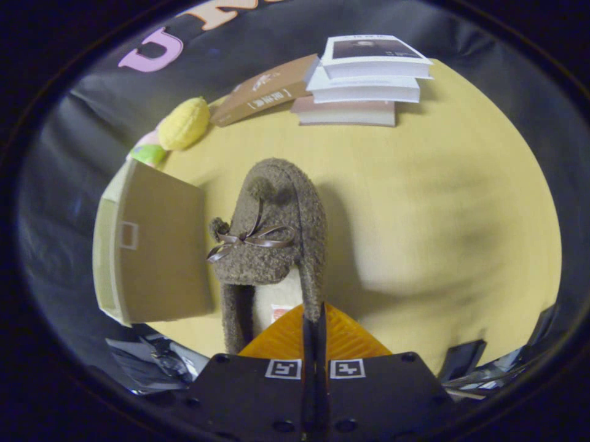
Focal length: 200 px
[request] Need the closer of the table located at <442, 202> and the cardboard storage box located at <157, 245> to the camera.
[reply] Closer: the table
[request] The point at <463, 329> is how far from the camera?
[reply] The depth is 14 cm.
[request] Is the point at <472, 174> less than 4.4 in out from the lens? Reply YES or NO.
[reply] NO
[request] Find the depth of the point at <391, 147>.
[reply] Roughly 25 cm from the viewpoint.
